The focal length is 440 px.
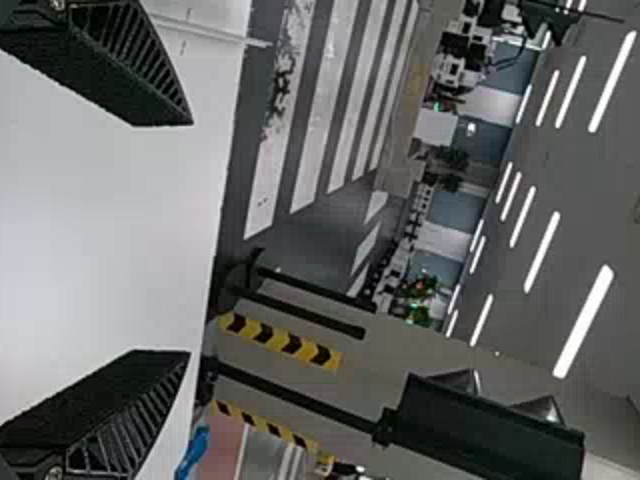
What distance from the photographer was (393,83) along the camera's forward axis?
5.565 meters

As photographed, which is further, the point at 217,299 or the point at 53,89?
the point at 217,299

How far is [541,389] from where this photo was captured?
274.6 cm

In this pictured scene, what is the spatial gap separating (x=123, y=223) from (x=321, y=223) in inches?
154.48

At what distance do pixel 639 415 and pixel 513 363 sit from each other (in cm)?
80.6

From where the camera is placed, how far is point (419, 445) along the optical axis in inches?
65.36

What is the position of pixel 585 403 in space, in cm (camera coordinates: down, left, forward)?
(105.0, -170.4, 267.2)

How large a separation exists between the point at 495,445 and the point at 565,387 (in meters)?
1.519

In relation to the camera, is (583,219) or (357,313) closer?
(357,313)

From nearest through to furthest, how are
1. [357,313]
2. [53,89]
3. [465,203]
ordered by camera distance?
[53,89]
[357,313]
[465,203]

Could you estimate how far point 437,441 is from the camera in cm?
169.7

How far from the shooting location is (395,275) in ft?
35.421

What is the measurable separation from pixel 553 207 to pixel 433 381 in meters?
5.533

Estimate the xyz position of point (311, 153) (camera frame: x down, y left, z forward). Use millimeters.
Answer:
(-683, 64, 3410)

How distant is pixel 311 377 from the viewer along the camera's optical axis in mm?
2524

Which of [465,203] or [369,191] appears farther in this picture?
[465,203]

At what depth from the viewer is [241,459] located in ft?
14.240

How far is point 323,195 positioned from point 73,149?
3.738 meters

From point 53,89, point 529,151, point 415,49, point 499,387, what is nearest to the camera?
point 53,89

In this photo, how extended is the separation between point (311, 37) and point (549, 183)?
581.0cm

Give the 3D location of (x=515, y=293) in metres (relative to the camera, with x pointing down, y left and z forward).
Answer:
(0.857, -3.158, 6.823)

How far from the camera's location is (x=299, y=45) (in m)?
2.576

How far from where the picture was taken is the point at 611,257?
380.9 centimetres
